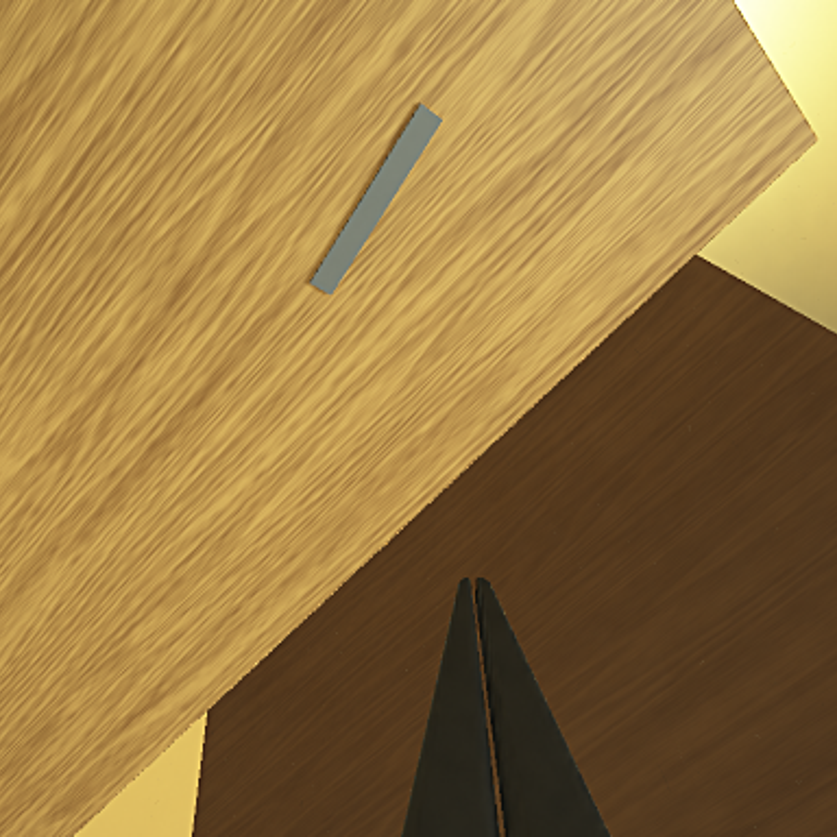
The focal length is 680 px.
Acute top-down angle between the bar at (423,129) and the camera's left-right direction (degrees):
55
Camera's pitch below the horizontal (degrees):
59
